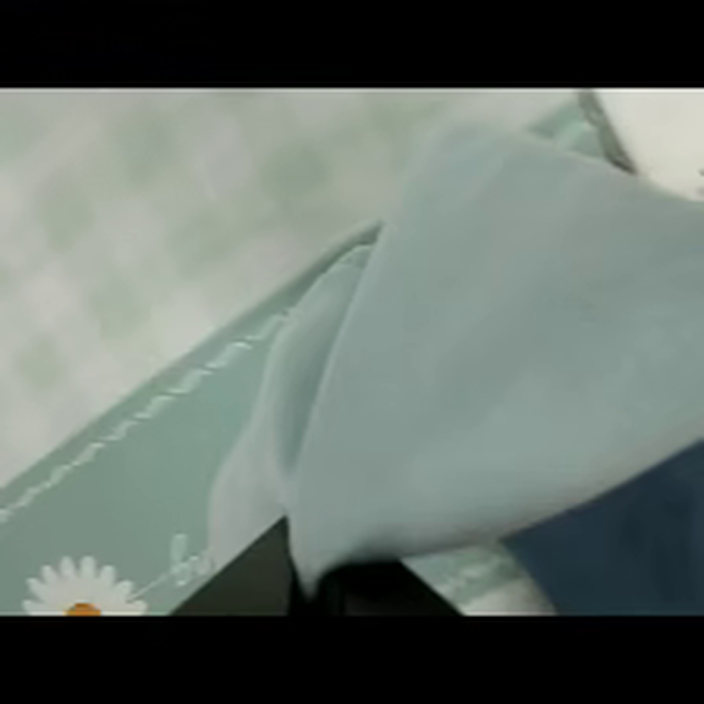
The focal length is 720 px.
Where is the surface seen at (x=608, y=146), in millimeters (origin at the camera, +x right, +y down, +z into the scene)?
(181, -147, 432)

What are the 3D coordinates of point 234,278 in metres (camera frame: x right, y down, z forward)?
(-0.051, -0.081, 0.516)

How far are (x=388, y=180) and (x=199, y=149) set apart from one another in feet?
0.441

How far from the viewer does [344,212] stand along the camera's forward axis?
19.14 inches

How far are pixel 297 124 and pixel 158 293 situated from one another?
157 mm

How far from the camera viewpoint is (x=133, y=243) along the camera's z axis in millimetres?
529

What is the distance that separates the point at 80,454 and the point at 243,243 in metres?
0.218

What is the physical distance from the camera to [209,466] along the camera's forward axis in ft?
1.811

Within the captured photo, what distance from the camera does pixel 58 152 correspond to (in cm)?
53.0

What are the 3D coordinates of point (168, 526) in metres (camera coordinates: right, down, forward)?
(-0.109, 0.108, 0.573)

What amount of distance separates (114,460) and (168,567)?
0.096 metres

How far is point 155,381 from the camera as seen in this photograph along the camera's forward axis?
1.803 feet

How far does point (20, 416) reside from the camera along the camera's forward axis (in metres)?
0.584

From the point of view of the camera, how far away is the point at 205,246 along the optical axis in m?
0.517

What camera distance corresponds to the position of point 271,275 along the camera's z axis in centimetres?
50.8

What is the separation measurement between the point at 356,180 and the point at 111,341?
8.72 inches

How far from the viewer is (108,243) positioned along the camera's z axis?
0.536 meters

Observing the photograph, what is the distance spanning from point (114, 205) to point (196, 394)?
0.150m
